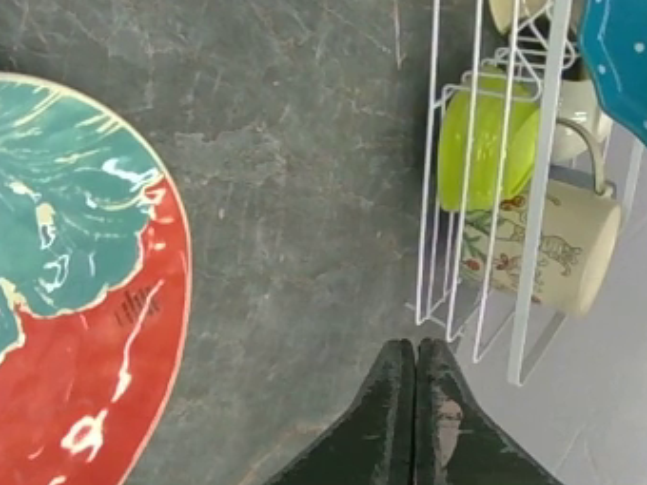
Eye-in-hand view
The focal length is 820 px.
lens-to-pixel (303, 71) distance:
46.1 cm
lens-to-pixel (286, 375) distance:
54.5 cm
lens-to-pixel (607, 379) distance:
81.0 cm
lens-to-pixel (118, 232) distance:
35.1 cm
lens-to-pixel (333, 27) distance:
47.2 cm
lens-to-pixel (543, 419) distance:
82.6 cm
